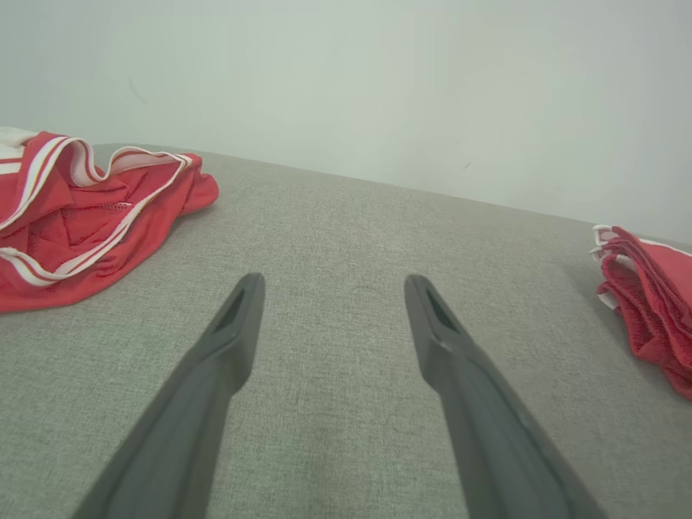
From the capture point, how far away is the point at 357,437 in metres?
0.175

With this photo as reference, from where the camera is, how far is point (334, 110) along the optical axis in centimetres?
59.5

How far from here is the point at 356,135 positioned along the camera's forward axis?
61.6 centimetres

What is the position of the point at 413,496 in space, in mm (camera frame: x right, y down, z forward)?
(32, 112, 161)

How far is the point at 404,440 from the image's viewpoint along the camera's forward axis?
0.179 m

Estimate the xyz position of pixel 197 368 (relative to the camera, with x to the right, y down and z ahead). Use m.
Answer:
(-0.031, 0.023, 0.070)

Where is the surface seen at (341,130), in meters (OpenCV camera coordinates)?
(-0.008, -0.222, 0.611)

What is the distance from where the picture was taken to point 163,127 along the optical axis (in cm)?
59.6

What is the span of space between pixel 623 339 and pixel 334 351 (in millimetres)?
226

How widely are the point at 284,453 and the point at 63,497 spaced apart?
3.75 inches

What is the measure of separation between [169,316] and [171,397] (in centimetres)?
16.3

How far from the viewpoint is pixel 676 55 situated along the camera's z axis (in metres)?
0.569

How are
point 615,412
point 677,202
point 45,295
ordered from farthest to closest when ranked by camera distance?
point 677,202
point 615,412
point 45,295

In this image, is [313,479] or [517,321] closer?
[313,479]

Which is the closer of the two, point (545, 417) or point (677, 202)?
point (545, 417)

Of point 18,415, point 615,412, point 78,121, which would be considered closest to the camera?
point 18,415

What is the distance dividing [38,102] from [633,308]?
2.827 ft

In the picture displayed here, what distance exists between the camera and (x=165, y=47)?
53.7cm

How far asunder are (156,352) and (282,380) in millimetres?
73

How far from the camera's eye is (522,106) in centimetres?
60.2

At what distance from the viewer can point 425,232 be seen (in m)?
0.345

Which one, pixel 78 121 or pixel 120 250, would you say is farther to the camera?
pixel 78 121

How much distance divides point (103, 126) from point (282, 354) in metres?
0.623
